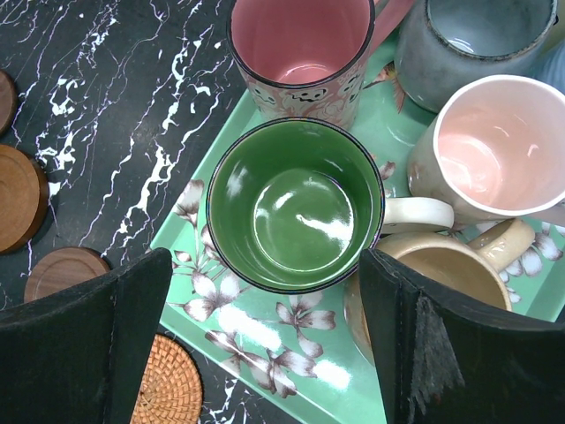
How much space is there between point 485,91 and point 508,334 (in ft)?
0.70

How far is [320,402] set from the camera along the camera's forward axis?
0.940ft

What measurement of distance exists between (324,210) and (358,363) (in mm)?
130

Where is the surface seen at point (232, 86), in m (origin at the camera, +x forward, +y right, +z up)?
(0.332, -0.049, 0.124)

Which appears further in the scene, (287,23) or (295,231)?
(295,231)

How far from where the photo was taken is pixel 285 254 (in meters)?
0.29

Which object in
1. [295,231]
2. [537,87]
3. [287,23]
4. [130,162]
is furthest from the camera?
[130,162]

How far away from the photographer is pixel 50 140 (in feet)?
1.14

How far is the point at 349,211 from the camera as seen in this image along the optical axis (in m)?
0.29

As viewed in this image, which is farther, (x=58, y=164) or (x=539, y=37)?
(x=58, y=164)

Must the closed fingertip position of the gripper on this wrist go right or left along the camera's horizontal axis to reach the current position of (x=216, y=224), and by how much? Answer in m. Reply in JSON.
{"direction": "left", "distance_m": 0.031}

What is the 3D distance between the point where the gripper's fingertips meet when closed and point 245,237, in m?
0.13

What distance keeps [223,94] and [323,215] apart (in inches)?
6.04

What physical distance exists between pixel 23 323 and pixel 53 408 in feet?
0.07

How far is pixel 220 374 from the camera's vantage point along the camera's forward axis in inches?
11.88

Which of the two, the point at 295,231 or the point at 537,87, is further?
the point at 295,231

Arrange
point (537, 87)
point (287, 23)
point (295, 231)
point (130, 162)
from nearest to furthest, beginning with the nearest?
1. point (537, 87)
2. point (287, 23)
3. point (295, 231)
4. point (130, 162)

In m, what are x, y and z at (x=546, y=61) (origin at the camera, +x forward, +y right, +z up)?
(0.239, 0.183, 0.107)

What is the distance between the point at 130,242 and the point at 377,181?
24.1 cm

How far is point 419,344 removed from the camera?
8.8 centimetres

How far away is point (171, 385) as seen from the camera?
30.1cm

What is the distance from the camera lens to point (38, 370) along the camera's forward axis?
0.07 metres

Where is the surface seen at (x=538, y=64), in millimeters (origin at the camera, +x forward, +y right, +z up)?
(246, 182, 108)

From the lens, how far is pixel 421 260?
258mm

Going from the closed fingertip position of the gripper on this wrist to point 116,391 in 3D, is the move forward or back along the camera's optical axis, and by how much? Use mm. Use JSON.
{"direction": "back", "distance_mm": 52}

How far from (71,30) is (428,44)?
355 mm

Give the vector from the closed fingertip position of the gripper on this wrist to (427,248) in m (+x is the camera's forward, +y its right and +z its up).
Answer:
(0.057, 0.094, -0.003)
